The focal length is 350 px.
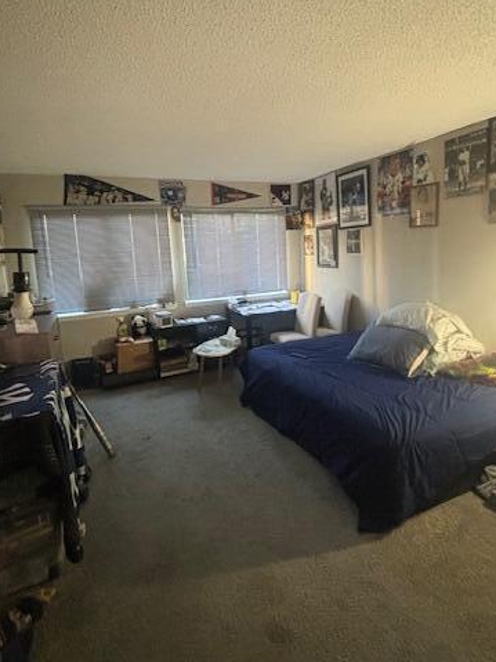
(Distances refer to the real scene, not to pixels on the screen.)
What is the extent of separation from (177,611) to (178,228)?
3581 millimetres

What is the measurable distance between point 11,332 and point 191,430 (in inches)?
58.8

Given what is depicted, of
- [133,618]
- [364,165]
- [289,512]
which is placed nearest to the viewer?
[133,618]

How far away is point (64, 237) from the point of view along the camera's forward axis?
3.76 metres

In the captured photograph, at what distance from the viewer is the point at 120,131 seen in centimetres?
233

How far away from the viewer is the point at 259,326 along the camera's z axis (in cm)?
429

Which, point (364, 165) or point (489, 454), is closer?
point (489, 454)

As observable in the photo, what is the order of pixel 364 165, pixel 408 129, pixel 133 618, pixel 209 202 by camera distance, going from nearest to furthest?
pixel 133 618 < pixel 408 129 < pixel 364 165 < pixel 209 202

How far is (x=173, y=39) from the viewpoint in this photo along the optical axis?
128 centimetres

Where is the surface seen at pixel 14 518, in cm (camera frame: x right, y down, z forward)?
(-99, 78, 159)

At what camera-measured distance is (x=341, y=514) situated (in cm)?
203

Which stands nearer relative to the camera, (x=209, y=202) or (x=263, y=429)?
(x=263, y=429)

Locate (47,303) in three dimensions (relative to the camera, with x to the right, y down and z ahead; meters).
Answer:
(-1.77, -0.27, 3.12)

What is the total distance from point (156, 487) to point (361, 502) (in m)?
1.23

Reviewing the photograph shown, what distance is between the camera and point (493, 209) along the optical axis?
253cm

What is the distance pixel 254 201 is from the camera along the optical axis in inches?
175

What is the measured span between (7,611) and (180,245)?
347 cm

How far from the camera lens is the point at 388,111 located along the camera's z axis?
2.15m

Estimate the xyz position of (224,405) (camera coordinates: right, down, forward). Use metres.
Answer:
(-0.22, 0.67, 3.39)

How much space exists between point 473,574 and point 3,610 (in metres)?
1.99

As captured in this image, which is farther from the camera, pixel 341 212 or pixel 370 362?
pixel 341 212

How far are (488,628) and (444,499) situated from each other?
2.23 ft

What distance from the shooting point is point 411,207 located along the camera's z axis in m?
3.13
